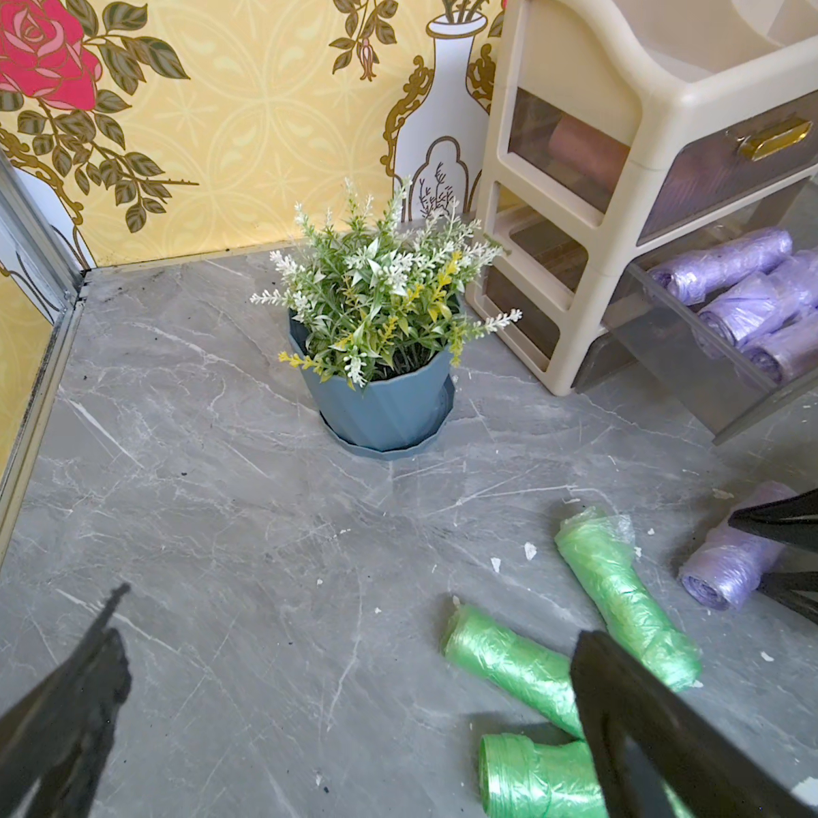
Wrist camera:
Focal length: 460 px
Input: From the camera's view, does the lilac roll seen at [722, 572] sit to the right or to the left of the unwound green roll seen at [508, 660]?
A. left
B. right
Output: B.
Input: Horizontal direction for moving the drawer seen at [722, 387] to the unwound green roll seen at [508, 660]? (left/right)
A. left
B. right
Output: A.
Input: For moving the unwound green roll seen at [508, 660] to the drawer seen at [722, 387], state the direction in the image: up or down.
A. up
B. down
Output: A.
Input: which direction does the organizer seen at [667, 112] need to be dragged to reach the unwound green roll seen at [508, 660], right or left?
A. left
B. right
Output: A.
Input: i'm wondering: would 0.1 m forward take the fingertips past the drawer seen at [722, 387]?
A. No
B. Yes
Output: A.
Input: To get to the drawer seen at [722, 387], what vertical direction in the photo does the organizer seen at [667, 112] need to move in?
A. down
B. up
Output: A.
